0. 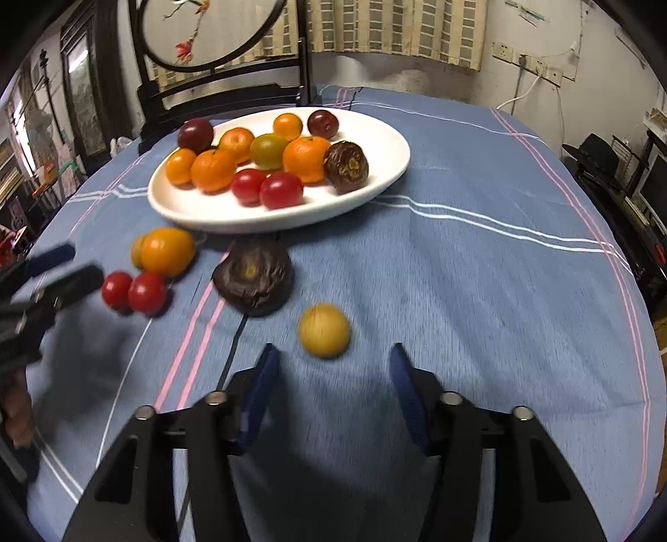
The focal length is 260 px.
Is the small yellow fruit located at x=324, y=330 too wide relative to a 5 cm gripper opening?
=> No.
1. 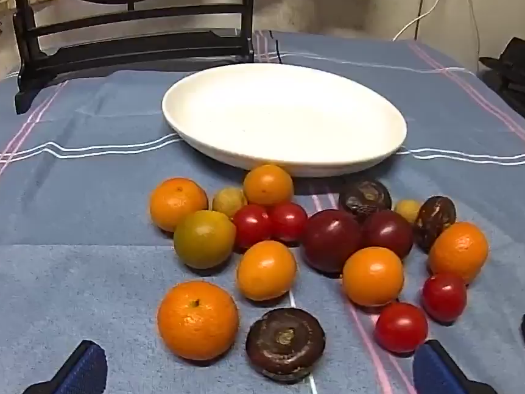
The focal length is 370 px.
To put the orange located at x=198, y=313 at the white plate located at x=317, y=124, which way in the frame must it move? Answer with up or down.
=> Up.
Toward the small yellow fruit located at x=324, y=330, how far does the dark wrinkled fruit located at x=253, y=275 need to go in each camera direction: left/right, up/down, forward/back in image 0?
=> Right by 3.9 cm / down by 2.5 cm / back by 1.9 cm.
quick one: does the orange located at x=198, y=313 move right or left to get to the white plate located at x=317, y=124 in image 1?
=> Right.
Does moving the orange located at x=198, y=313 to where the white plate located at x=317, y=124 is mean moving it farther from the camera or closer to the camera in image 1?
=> Farther.
